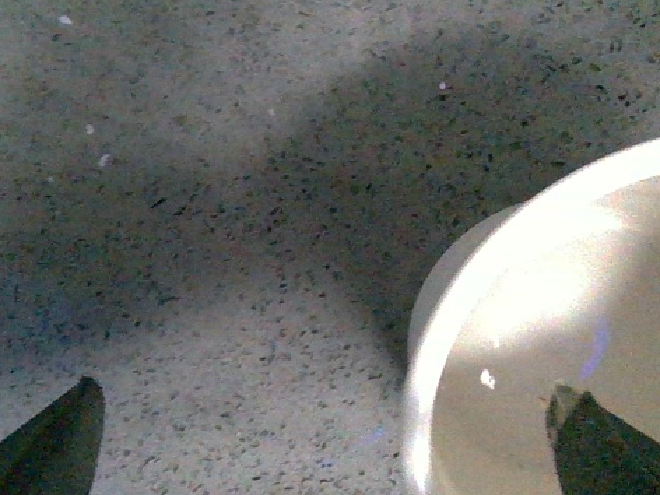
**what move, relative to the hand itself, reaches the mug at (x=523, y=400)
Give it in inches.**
Right by 2.6 in, down by 1.7 in and forward by 1.8 in.

